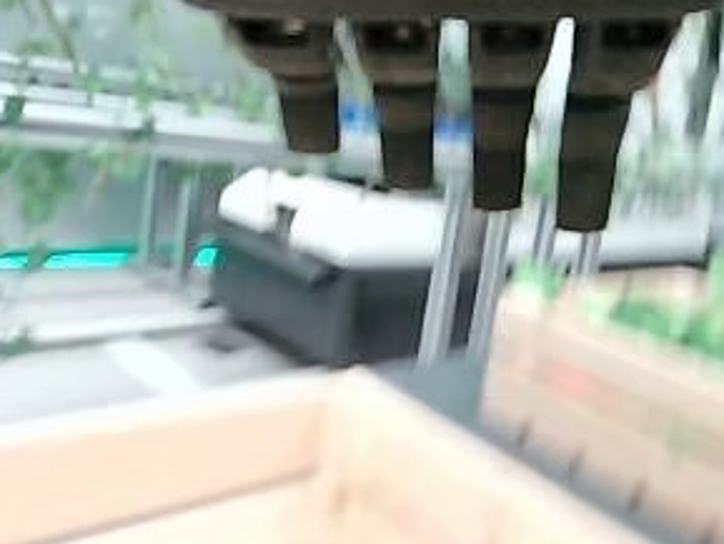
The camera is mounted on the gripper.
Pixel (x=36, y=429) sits 16.7 inches from the camera.
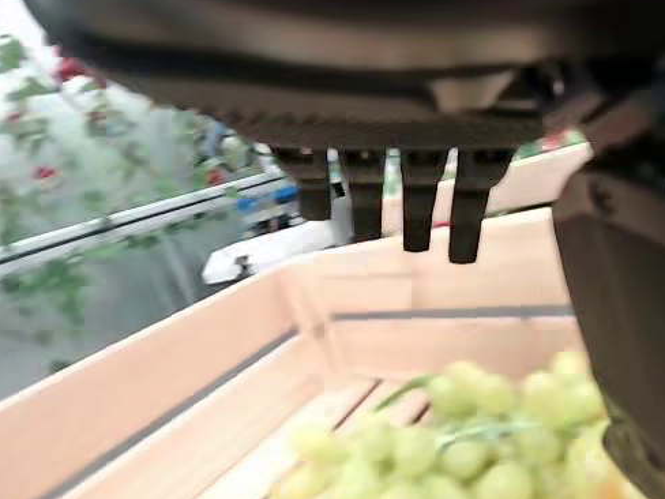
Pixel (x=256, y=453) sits 13.7 inches from the camera.
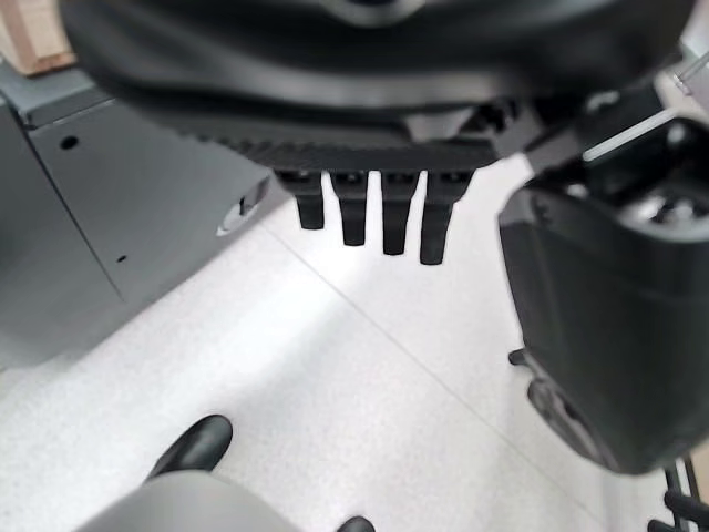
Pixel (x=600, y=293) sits 2.4 inches from the camera.
